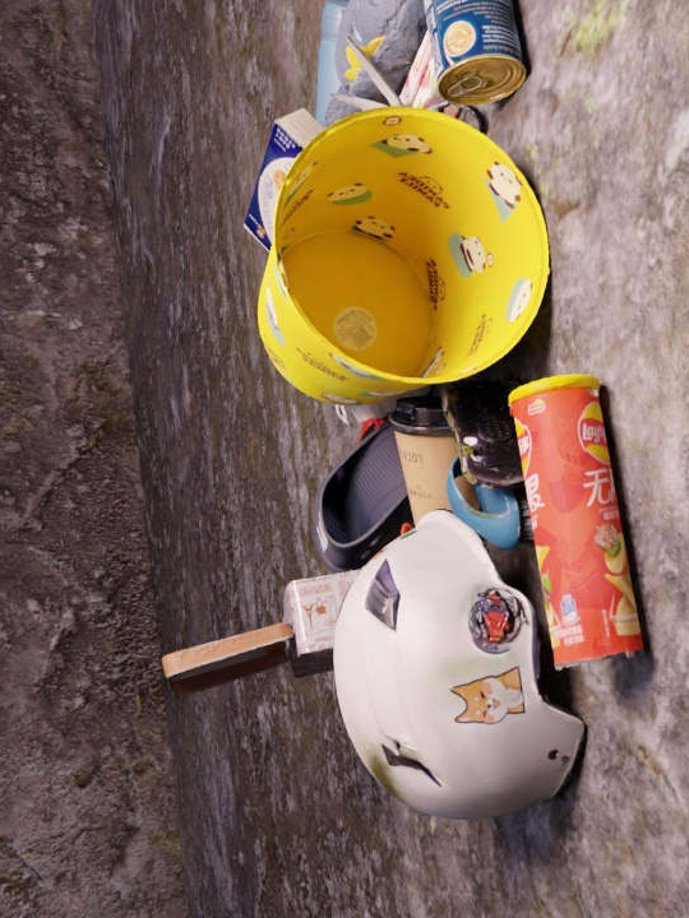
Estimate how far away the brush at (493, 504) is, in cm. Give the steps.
Opposite edges: (446, 487), (530, 528)
Physical size across the line of sight ≈ 8.1 cm
Apparent size = √((530 − 446)² + (528 − 487)²) = 93 px
Focal length ≈ 1170 px
Depth = focal length × physical size ÷ apparent size = 1170 × 8.1 ÷ 93 = 101.9 cm
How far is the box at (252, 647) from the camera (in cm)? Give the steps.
Opposite edges: (171, 689), (357, 571)
Physical size across the line of sight ≈ 23.4 cm
Apparent size = √((357 − 171)² + (689 − 571)²) = 220 px
Depth = focal length × physical size ÷ apparent size = 1170 × 23.4 ÷ 220 = 124.4 cm
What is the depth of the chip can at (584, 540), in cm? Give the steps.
Opposite edges: (550, 376), (601, 659)
Physical size across the line of sight ≈ 22.0 cm
Apparent size = √((601 − 550)² + (659 − 376)²) = 288 px
Depth = focal length × physical size ÷ apparent size = 1170 × 22.0 ÷ 288 = 89.4 cm
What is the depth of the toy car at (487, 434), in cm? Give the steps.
Opposite edges: (474, 380), (491, 487)
Physical size across the line of sight ≈ 9.2 cm
Apparent size = √((491 − 474)² + (487 − 380)²) = 108 px
Depth = focal length × physical size ÷ apparent size = 1170 × 9.2 ÷ 108 = 99.7 cm
